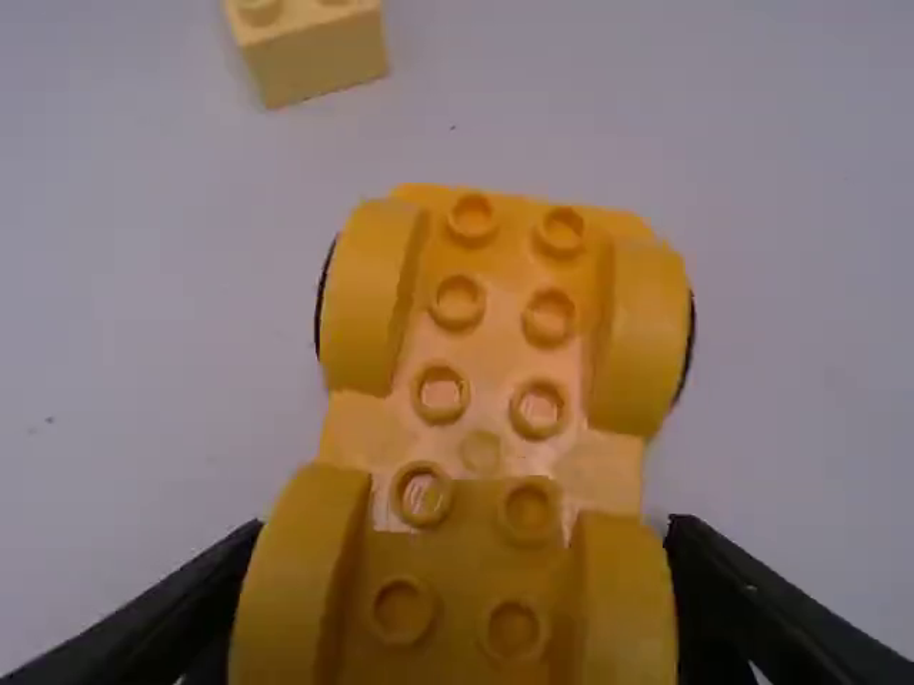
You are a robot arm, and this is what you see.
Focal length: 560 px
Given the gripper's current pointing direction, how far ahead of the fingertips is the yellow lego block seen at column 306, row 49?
0.071 m
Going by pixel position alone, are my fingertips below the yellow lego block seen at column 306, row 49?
yes
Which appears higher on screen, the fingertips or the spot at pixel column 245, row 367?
the spot at pixel column 245, row 367
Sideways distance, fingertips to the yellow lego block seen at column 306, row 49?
0.037 m left
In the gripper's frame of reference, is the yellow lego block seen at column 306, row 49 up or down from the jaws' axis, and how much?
0.078 m up
